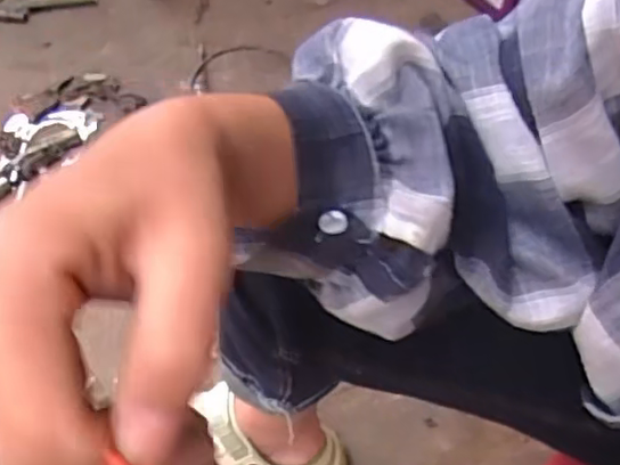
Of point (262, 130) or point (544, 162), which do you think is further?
point (544, 162)

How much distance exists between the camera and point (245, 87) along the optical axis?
107.1 cm

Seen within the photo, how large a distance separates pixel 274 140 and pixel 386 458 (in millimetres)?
627

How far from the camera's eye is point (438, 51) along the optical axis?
34.0 cm

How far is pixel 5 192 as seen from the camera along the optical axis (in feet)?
3.14

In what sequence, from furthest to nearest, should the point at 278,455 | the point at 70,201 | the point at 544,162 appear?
the point at 278,455 → the point at 544,162 → the point at 70,201

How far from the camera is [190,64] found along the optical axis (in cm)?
112.3

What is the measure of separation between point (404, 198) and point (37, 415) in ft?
0.57

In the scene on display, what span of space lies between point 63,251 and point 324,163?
5.12 inches

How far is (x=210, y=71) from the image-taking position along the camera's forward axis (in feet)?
3.51

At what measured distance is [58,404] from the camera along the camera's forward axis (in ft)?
0.53

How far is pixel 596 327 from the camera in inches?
13.48

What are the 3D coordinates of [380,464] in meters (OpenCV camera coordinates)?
(0.078, 0.259, 0.804)

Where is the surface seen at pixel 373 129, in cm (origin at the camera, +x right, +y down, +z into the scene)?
(2.7, -4.5, 29.3)

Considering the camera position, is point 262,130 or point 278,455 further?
point 278,455

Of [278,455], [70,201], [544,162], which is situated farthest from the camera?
[278,455]

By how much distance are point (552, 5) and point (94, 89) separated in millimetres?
880

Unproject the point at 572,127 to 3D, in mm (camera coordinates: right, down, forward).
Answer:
(111, -46, 295)

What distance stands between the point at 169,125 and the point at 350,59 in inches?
4.69

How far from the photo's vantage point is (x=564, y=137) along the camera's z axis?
0.30 m

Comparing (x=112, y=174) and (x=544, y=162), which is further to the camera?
(x=544, y=162)

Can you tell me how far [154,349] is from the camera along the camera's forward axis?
0.17 meters

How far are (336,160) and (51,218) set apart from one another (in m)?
0.13
